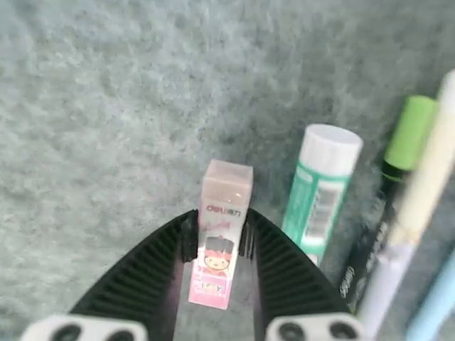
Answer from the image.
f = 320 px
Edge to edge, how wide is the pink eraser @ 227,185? Approx. 1.6 cm.
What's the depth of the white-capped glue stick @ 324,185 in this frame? Approx. 11.7 cm.
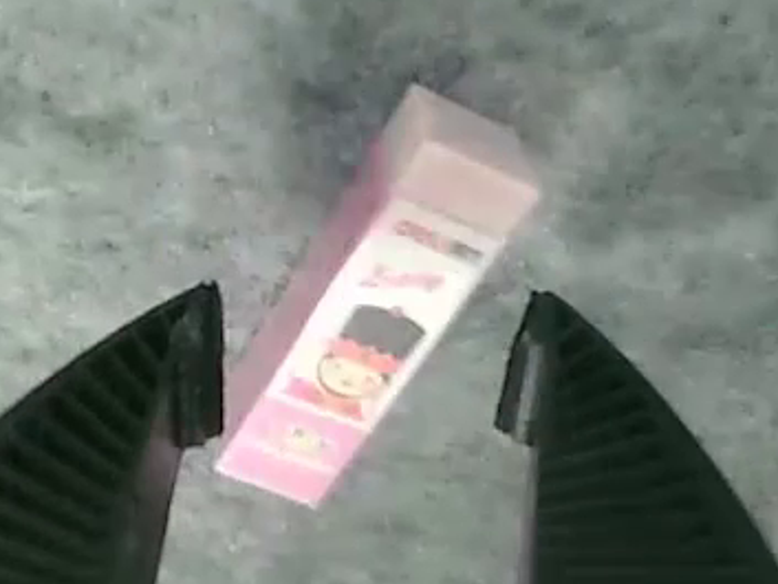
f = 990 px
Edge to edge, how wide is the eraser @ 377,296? Approx. 2.2 cm.
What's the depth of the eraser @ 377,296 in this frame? Approx. 12.3 cm.
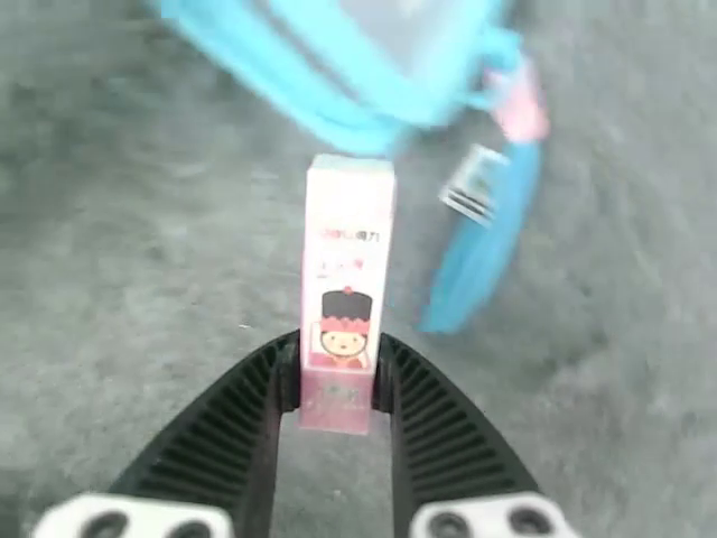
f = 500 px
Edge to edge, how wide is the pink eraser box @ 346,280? Approx. 1.9 cm.
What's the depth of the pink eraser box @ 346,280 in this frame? Approx. 11.1 cm.
